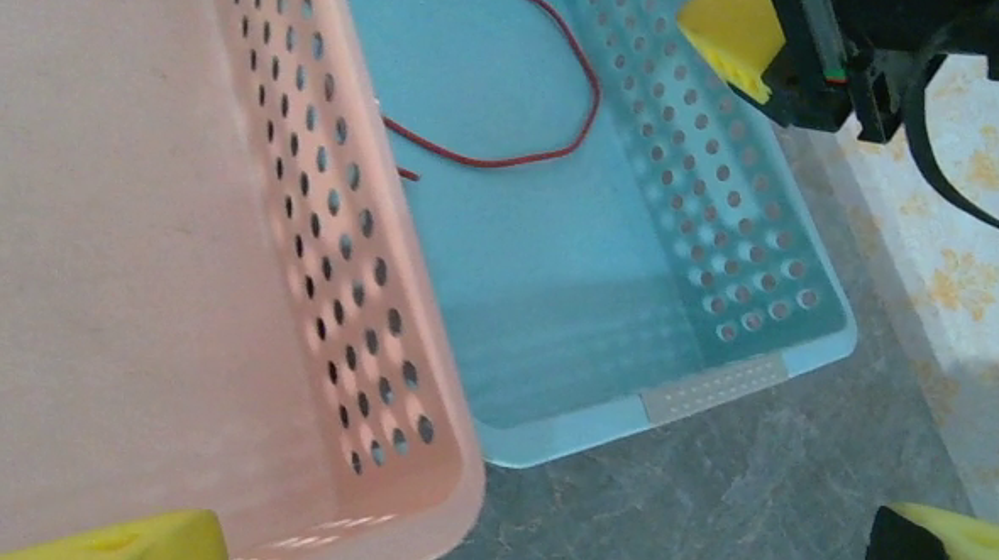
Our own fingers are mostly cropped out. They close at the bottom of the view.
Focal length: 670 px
What's the spacing between the jaw tips and the pink basket located at (204, 310)? [mm]
Answer: 168mm.
How far forward along the approach axis does the blue basket located at (711, 395) sit relative to the gripper's fingertips? [mm]
Answer: 117mm.
Is the blue basket located at (711, 395) found on the right side of the jaws from the camera's view? (yes/no)
Answer: Yes.
